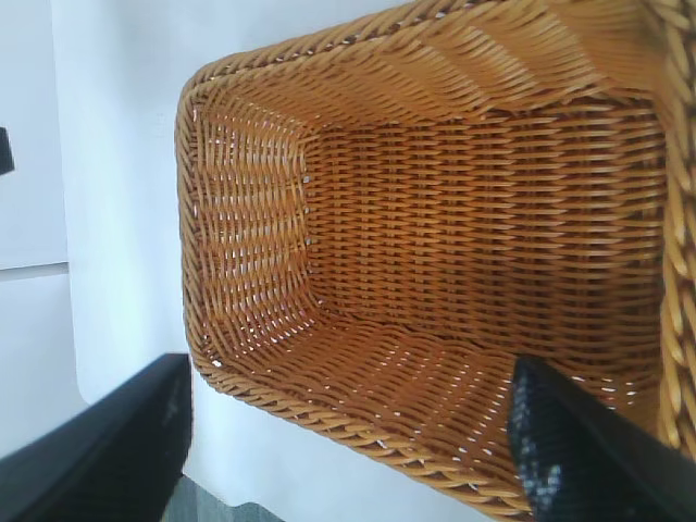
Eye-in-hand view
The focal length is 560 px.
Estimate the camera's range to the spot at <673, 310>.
5.7 inches
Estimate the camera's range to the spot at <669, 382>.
5.7 inches
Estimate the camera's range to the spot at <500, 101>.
9.8 inches
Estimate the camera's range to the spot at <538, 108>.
9.9 inches
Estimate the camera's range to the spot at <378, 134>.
12.2 inches
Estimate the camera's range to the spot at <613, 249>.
9.4 inches
